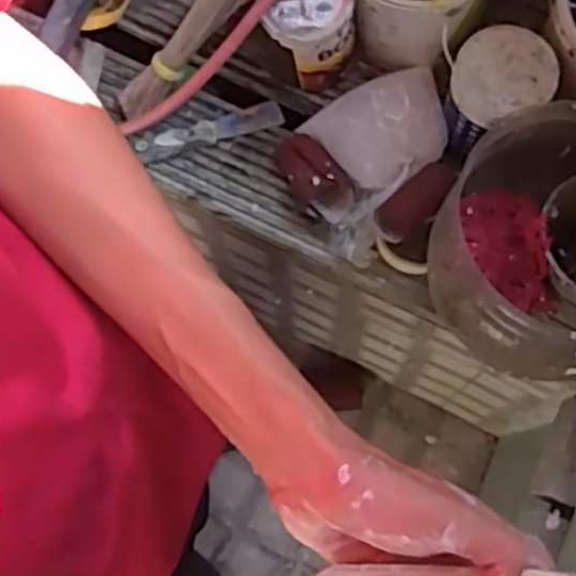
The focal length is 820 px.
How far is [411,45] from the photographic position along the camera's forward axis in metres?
0.918

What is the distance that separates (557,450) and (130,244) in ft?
2.297

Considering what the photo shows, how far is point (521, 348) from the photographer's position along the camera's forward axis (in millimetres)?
772

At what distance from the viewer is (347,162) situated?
0.931 metres

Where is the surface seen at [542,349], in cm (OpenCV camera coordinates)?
(23.6, 5.7, 76.0)

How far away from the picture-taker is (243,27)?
2.982 ft

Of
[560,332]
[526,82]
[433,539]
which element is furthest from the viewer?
[526,82]

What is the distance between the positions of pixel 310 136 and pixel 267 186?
0.083 meters

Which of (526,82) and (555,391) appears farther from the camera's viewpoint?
(555,391)

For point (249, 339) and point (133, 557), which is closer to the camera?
point (249, 339)

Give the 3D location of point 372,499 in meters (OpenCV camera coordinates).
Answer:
(0.035, 0.087, 0.344)

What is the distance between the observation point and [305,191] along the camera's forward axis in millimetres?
921

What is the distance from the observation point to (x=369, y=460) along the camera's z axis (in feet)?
1.165

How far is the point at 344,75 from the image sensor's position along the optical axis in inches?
38.89

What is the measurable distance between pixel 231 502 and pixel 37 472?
107.7cm

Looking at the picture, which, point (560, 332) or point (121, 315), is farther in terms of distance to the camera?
point (560, 332)

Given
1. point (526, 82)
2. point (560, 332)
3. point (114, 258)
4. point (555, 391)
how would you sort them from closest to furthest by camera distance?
point (114, 258) → point (560, 332) → point (526, 82) → point (555, 391)

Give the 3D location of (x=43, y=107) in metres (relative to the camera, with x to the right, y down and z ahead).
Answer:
(-0.111, -0.082, 0.371)

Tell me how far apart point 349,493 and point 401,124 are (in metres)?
0.600

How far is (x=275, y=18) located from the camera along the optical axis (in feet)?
2.865

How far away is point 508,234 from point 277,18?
0.338 m

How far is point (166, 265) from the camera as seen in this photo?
374mm

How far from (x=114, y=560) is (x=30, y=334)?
0.454 feet
